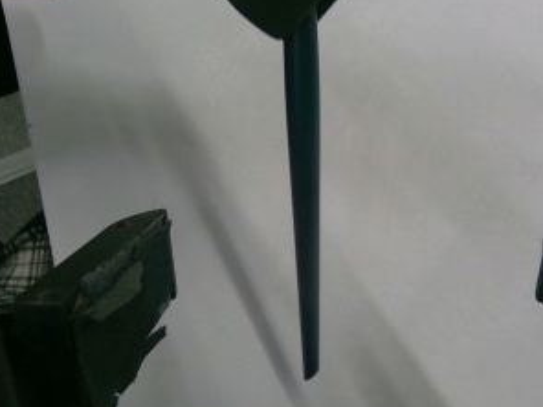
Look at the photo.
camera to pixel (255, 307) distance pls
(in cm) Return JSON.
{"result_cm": 17.6}
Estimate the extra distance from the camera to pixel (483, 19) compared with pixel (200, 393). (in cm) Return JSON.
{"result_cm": 10.2}
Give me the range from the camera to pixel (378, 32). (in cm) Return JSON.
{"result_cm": 27.0}
